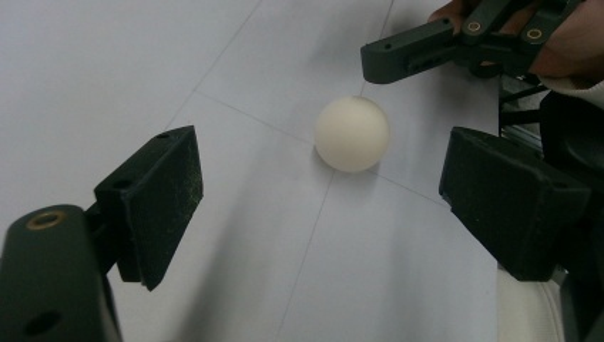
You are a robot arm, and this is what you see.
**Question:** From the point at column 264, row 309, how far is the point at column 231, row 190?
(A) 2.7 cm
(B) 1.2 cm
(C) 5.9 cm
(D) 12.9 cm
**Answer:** C

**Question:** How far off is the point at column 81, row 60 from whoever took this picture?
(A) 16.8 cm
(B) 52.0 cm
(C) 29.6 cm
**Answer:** A

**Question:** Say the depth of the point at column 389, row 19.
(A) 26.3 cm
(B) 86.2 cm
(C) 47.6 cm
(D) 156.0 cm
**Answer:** A

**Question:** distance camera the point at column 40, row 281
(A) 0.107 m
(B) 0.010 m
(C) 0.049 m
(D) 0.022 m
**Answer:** C

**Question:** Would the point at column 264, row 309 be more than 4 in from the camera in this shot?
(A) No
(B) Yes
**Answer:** B

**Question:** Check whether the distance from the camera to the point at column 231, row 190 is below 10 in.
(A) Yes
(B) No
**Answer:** A

